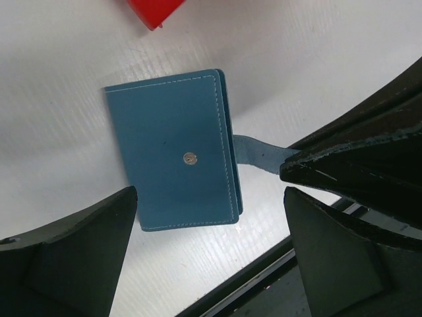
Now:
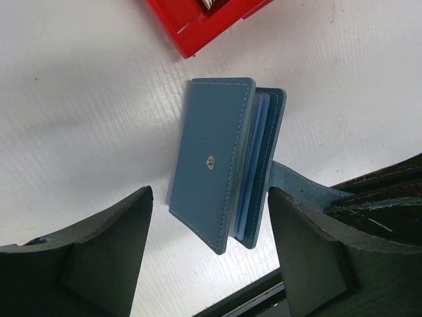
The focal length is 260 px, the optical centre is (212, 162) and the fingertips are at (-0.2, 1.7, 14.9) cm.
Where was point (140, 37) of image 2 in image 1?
[99, 9]
